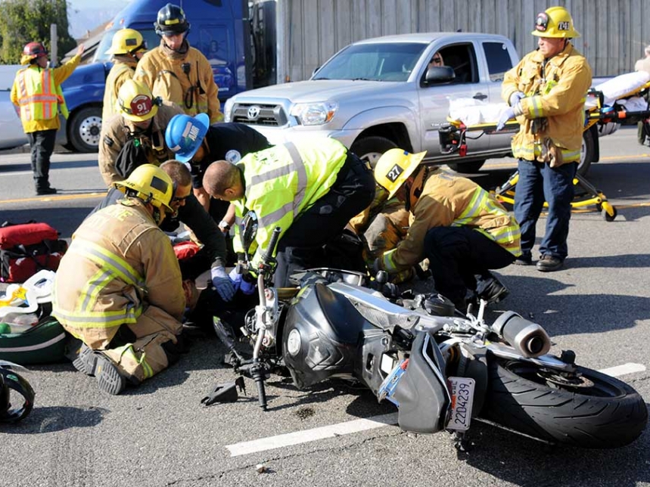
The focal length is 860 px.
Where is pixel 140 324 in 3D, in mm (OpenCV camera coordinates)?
(-1103, 482, 5122)

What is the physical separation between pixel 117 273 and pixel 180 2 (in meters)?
11.6

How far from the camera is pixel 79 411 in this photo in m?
4.60

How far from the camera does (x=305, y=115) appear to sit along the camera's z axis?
9.58 meters

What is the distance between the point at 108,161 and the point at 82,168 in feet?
25.0

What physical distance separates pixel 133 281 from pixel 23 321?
0.82m

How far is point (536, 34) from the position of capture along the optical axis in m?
7.13

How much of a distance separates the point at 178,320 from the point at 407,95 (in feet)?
18.3

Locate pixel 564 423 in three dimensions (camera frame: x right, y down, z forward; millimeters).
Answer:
(1019, 769, 3671)

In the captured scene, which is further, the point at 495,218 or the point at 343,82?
the point at 343,82

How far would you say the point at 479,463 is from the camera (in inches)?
154

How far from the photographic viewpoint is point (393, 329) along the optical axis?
395cm

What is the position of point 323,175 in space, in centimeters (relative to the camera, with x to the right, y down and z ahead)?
(-1, -45, 560)

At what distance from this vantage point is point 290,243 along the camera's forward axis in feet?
18.5

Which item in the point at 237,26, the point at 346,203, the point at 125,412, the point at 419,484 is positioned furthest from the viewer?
the point at 237,26

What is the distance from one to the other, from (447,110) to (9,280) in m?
5.67

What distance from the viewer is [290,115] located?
31.8ft

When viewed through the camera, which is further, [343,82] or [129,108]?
[343,82]

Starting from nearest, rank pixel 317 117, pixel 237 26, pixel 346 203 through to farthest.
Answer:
pixel 346 203
pixel 317 117
pixel 237 26

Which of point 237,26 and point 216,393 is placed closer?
point 216,393

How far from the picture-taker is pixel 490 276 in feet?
20.5

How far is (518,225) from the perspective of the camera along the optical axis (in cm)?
685

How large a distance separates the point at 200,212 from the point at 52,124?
627cm
